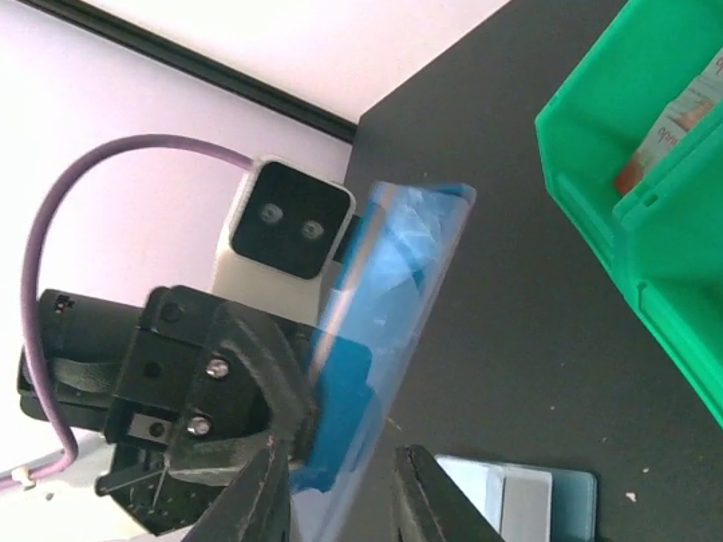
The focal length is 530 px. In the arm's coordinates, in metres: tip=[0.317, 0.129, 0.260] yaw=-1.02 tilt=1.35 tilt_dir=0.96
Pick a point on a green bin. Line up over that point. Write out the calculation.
Green bin: at (674, 241)
Spot straight below the gripper: right of the image
Error right in the image: about -0.005 m
Error up in the image: about 0.152 m
Image right, in the arm's axes = (cos(yaw), sin(yaw)) = (cos(-1.02), sin(-1.02)) = (0.523, -0.852)
Image up, in the arm's axes = (-sin(yaw), cos(yaw)) = (0.852, 0.523)
Move = error right * image right + error up * image up = -0.005 * (0.523, -0.852) + 0.152 * (0.852, 0.523) = (0.127, 0.084) m
Goal = tip + move = (0.317, 0.129) + (0.127, 0.084) = (0.444, 0.213) m
Length of the move = sqrt(0.127^2 + 0.084^2) = 0.152 m
Lined up before the move (within 0.02 m)? 0.152 >= 0.02, so no
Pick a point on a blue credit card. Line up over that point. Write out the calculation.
Blue credit card: at (409, 230)
Spot straight below the gripper: right of the image
Error right in the image: about 0.015 m (measured in the arm's xy plane; from this camera angle, the point appears left of the landing spot)
Error up in the image: about 0.053 m
Image right, in the arm's axes = (cos(yaw), sin(yaw)) = (cos(-1.02), sin(-1.02)) = (0.523, -0.852)
Image up, in the arm's axes = (-sin(yaw), cos(yaw)) = (0.852, 0.523)
Move = error right * image right + error up * image up = 0.015 * (0.523, -0.852) + 0.053 * (0.852, 0.523) = (0.053, 0.015) m
Goal = tip + move = (0.317, 0.129) + (0.053, 0.015) = (0.370, 0.144) m
Length of the move = sqrt(0.053^2 + 0.015^2) = 0.055 m
Lined up before the move (within 0.02 m)? 0.055 >= 0.02, so no
